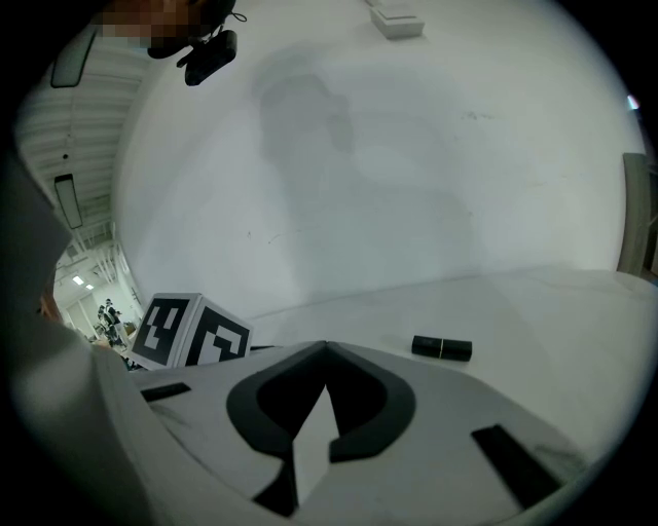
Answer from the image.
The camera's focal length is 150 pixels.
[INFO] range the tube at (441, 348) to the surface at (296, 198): 35.2 cm
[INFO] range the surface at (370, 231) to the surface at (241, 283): 40.5 cm
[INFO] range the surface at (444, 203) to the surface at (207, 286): 77.7 cm
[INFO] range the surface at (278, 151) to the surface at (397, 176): 24.9 cm
